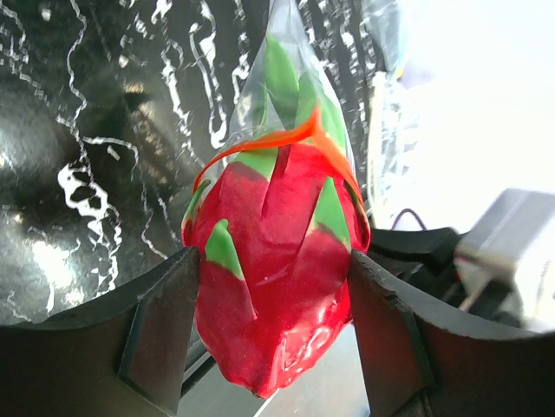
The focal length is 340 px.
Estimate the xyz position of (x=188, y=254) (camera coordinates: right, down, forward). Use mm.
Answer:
(-34, 16, 128)

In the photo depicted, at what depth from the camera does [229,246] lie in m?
0.137

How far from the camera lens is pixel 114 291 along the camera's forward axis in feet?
0.303

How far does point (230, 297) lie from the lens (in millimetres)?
140

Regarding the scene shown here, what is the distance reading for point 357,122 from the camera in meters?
0.514

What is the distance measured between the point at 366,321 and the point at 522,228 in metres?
0.065

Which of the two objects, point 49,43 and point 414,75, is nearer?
point 49,43

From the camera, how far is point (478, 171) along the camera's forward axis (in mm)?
657

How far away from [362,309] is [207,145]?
0.758 ft

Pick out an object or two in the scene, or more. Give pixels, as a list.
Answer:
- clear floppy plastic zip-top bag [290, 52]

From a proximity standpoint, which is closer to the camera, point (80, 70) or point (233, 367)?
point (233, 367)

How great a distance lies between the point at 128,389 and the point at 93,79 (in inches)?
8.55

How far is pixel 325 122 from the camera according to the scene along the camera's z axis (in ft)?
0.521

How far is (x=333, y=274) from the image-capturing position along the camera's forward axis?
14.1 cm

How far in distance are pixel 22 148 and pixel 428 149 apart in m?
0.645

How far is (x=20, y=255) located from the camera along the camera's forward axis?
21.0cm

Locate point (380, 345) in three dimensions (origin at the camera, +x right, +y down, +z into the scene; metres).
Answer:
(0.029, 0.039, 0.097)

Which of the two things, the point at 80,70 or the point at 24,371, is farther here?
the point at 80,70
